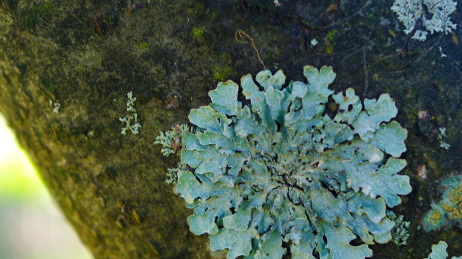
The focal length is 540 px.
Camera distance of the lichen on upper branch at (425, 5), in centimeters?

From the lens, the lichen on upper branch at (425, 5) is about 14.1cm away.

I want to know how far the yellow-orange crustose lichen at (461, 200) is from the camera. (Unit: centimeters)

From the lens, the yellow-orange crustose lichen at (461, 200) is about 14.2cm away.

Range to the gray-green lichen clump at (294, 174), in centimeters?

Seen from the camera, the gray-green lichen clump at (294, 174) lies at a depth of 14.5cm.

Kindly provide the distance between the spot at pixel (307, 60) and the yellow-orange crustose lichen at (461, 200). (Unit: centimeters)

From the spot at pixel (307, 60) to the yellow-orange crustose lichen at (461, 200) it is 5.4cm.

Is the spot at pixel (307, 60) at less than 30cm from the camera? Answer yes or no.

Yes.

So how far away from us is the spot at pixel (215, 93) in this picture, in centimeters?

The spot at pixel (215, 93) lies at roughly 14.5cm from the camera.

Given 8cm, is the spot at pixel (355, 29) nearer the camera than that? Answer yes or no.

No.

